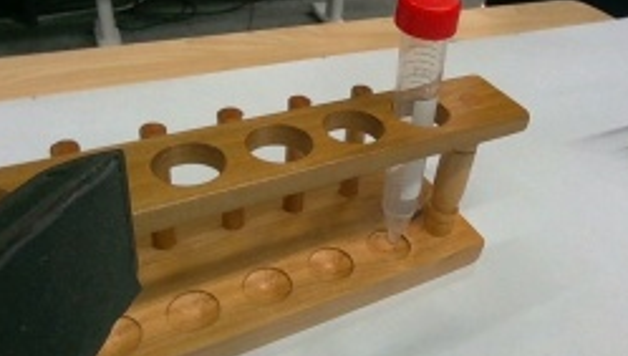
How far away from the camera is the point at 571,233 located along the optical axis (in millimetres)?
289

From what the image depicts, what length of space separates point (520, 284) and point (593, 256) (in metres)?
0.050

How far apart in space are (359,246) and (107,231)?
0.584ft

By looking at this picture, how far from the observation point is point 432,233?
0.258 m

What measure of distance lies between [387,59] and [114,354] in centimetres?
30.5

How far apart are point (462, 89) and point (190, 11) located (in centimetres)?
182.9

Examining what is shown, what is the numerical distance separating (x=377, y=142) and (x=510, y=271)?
0.392 ft

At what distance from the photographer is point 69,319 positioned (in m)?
0.072

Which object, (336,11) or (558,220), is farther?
(336,11)

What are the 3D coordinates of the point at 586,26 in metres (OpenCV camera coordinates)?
(0.273, -0.151, 0.524)

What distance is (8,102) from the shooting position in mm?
340

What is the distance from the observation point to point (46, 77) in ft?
1.313

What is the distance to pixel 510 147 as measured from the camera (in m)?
0.348

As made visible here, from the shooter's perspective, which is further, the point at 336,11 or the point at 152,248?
the point at 336,11

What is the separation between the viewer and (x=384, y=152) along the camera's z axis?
19.0cm

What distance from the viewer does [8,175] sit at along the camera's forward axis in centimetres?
16.2

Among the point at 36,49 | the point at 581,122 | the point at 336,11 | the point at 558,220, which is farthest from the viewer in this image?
the point at 336,11

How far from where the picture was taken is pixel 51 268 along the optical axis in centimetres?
6.8

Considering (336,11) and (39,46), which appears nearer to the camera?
(39,46)

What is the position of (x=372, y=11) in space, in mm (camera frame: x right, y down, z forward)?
(223, -634, 2050)

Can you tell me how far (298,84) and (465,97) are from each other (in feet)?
0.604

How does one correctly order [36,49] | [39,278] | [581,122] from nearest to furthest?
1. [39,278]
2. [581,122]
3. [36,49]

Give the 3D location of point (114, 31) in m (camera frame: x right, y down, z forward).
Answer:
(-0.588, -0.435, 1.641)
